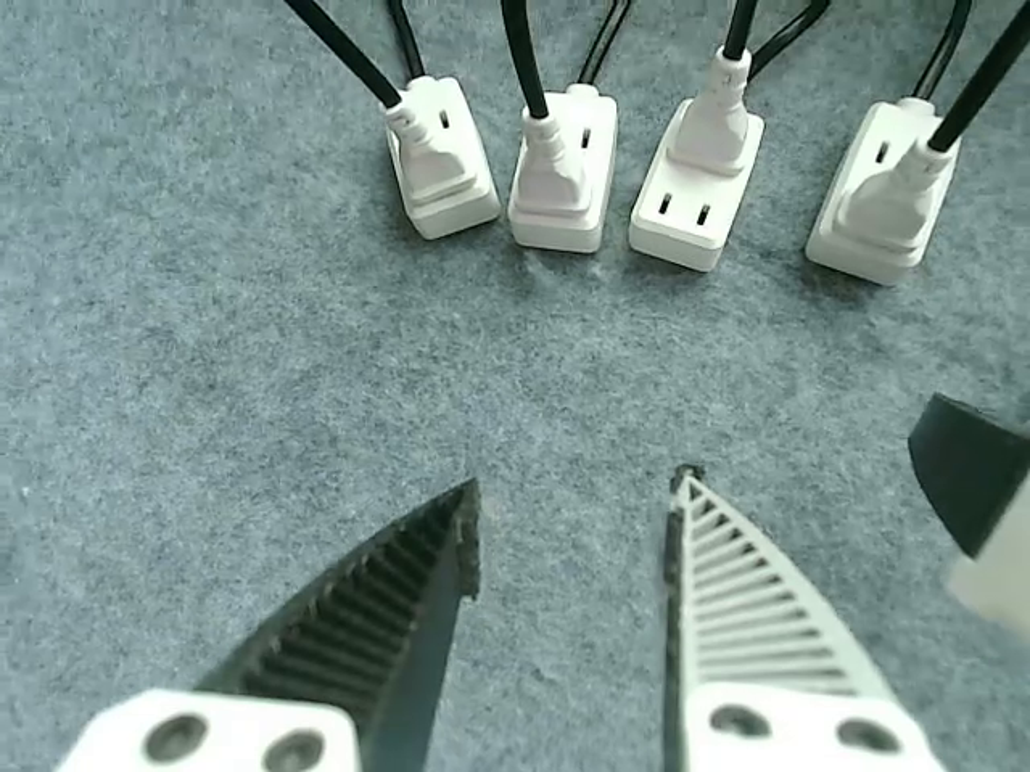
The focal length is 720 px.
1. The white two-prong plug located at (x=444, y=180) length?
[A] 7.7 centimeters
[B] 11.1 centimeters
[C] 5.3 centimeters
[C]
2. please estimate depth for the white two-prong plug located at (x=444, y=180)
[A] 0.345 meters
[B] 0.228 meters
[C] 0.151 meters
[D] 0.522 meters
[B]
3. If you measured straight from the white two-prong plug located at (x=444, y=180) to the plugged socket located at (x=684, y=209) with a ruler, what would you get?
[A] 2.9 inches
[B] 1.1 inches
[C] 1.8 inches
[A]
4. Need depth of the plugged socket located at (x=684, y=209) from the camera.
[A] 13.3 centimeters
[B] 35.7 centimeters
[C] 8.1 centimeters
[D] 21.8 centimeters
[D]
